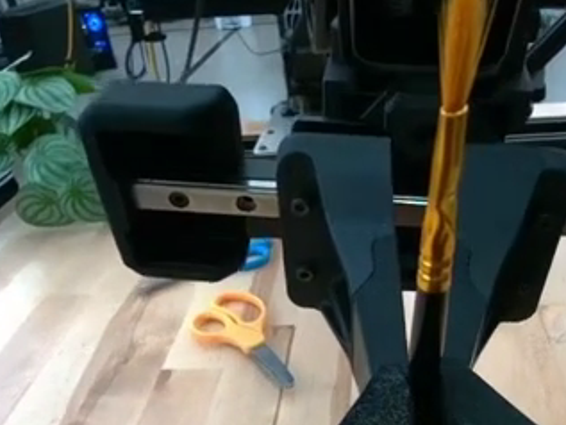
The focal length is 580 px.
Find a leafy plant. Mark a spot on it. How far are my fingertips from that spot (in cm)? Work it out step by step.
Where the fingertips would meet: at (410, 385), depth ≈ 11.0 cm
Leafy plant: at (16, 136), depth ≈ 55.4 cm
Ahead = object depth - fingertip depth = 55.4 - 11.0 = 44.4 cm
Right of the fingertips ≈ -33.8 cm
Down from the fingertips ≈ -16.1 cm
Straight-line distance = sqrt(ahead^2 + right^2 + down^2) = sqrt(44.4^2 + (-33.8)^2 + (-16.1)^2) = 58.1 cm
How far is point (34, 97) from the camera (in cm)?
55.8
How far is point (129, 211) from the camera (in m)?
0.17
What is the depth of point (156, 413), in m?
0.36
